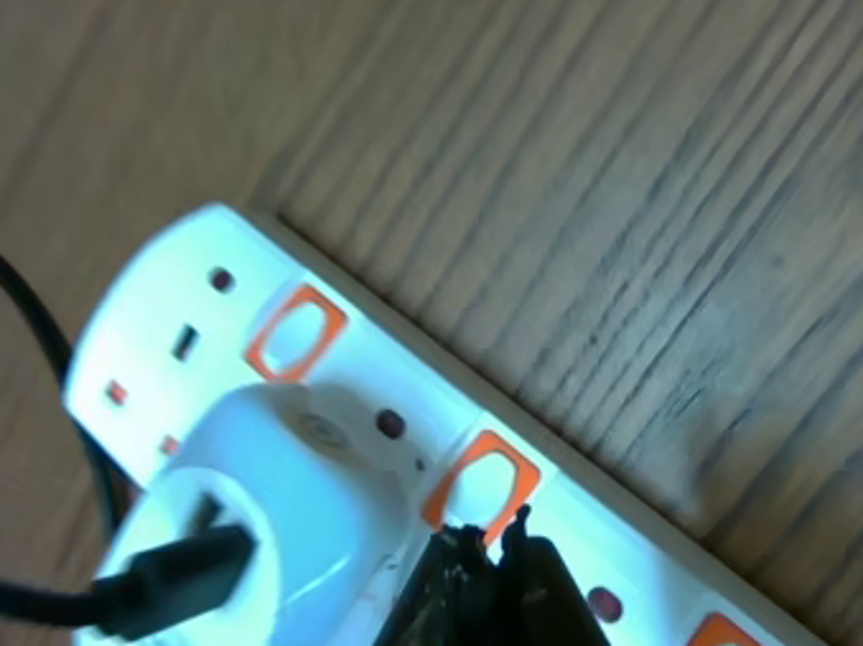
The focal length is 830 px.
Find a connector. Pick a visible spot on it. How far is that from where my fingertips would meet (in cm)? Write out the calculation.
Where the fingertips would meet: pixel (510, 576), depth ≈ 9.5 cm
Connector: pixel (176, 583), depth ≈ 12.7 cm
Forward = object depth − fingertip depth = 12.7 − 9.5 = 3.2 cm
Right of the fingertips ≈ -5.1 cm
Down from the fingertips ≈ 1.3 cm
Total distance = √(forward² + right² + down²) = √(3.2² + (-5.1)² + 1.3²) = 6.2 cm
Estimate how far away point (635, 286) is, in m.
0.178
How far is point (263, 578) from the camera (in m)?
0.135
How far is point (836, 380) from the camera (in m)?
0.161
